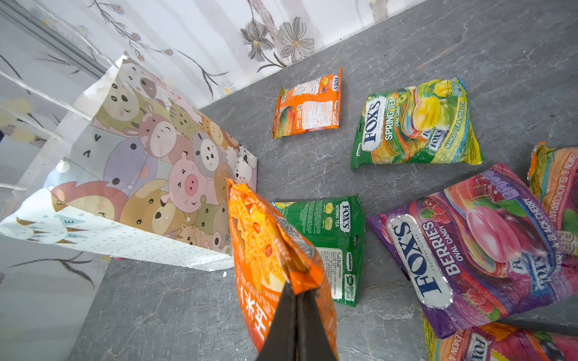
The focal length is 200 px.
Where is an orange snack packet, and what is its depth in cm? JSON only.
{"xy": [308, 110], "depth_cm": 41.1}
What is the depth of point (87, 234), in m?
0.209
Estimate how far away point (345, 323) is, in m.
0.254
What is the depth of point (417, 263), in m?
0.224
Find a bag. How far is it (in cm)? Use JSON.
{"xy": [414, 123], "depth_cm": 28.2}
